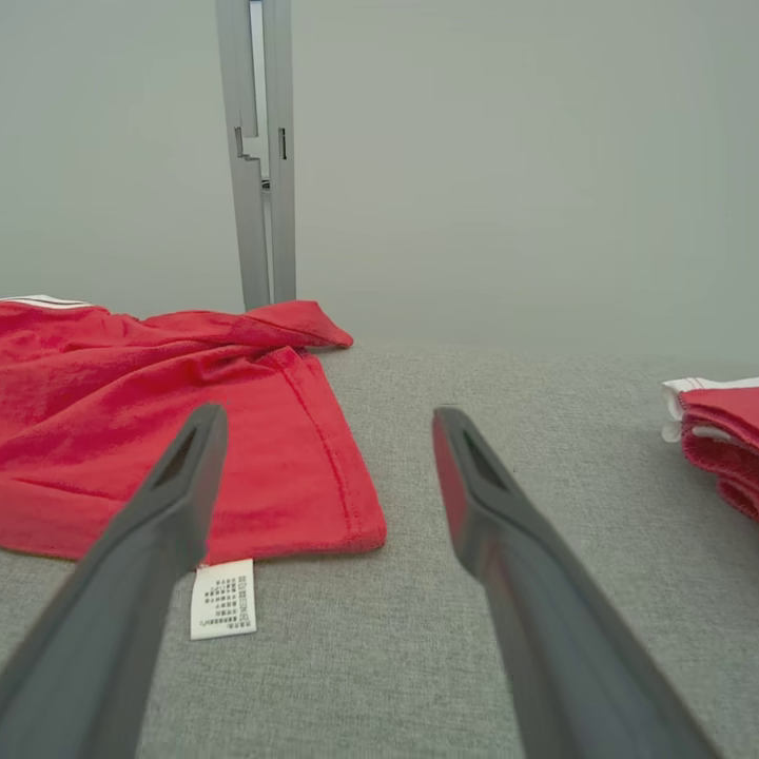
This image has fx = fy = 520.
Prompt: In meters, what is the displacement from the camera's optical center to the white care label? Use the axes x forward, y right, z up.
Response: (0.217, -0.035, -0.086)

